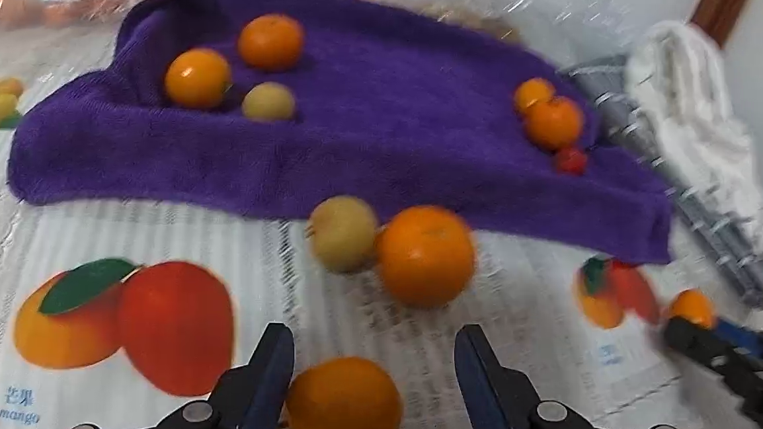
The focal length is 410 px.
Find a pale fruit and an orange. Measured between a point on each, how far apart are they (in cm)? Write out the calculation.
Pale fruit: pixel (342, 226), depth ~ 14.6 cm
Orange: pixel (426, 256), depth ~ 14.3 cm
Difference in the image plane ~ 3.2 cm
Depth difference = 14.6 - 14.3 = 0.3 cm
Straight-line distance = sqrt(difference in the image plane**2 + depth difference**2) = sqrt(3.2**2 + 0.3**2) = 3.2 cm
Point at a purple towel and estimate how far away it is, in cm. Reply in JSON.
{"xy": [404, 100], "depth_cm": 25.9}
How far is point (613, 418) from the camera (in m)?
0.15
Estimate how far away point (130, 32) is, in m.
0.18
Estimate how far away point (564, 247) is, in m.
0.21
